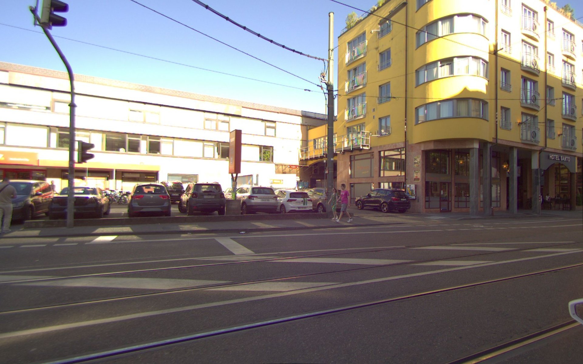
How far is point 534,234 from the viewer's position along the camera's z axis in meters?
10.9

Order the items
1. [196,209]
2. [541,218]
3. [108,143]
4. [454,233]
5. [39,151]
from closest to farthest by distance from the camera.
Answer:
[454,233], [196,209], [541,218], [39,151], [108,143]

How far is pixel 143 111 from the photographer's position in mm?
29318

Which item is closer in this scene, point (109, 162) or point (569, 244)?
point (569, 244)

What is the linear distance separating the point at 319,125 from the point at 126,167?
20672 millimetres

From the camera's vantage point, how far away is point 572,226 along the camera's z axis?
13.8 m

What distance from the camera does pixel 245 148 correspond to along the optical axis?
3483cm

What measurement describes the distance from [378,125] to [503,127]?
29.5 feet

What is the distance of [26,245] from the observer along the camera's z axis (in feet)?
26.1

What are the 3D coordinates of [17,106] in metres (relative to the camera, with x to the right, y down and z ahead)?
(-23.30, -6.35, 25.19)

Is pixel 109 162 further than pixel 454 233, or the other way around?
pixel 109 162

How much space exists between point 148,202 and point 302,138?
88.5ft

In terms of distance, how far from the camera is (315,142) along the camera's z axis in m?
37.1

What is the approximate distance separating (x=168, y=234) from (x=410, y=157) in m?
18.3

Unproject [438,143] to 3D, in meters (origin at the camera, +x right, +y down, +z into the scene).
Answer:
(10.13, -2.76, 20.98)

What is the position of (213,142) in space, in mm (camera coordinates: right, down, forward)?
(-8812, -4423, 32634)

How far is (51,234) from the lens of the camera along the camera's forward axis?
961 centimetres

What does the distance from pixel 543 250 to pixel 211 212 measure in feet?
47.2

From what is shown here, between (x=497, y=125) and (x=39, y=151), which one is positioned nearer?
(x=497, y=125)

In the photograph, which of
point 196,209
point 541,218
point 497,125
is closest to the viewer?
point 196,209

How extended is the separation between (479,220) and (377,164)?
10.5 metres

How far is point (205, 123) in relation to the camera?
32414mm

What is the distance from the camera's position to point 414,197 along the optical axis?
2235 centimetres
